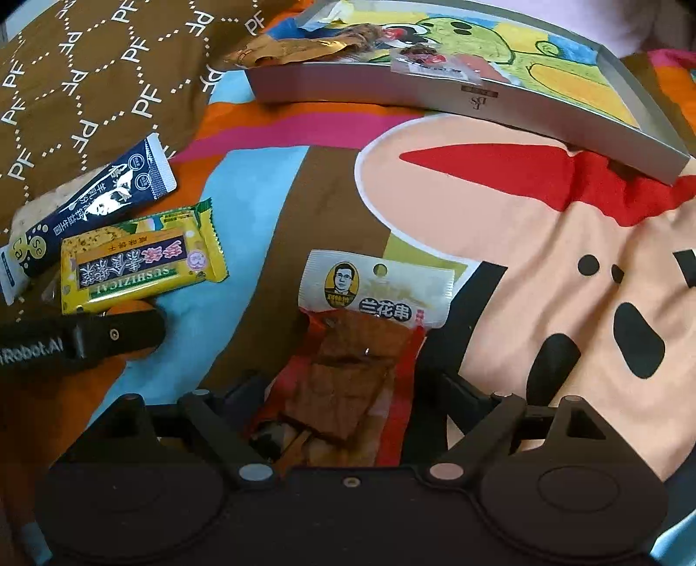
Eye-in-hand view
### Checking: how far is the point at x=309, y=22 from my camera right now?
238 millimeters

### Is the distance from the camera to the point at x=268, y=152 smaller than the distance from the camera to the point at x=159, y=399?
no

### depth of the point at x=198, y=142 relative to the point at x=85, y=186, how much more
79 millimeters

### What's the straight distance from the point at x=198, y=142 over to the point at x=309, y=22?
171 millimeters

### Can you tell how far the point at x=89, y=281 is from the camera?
139 millimeters

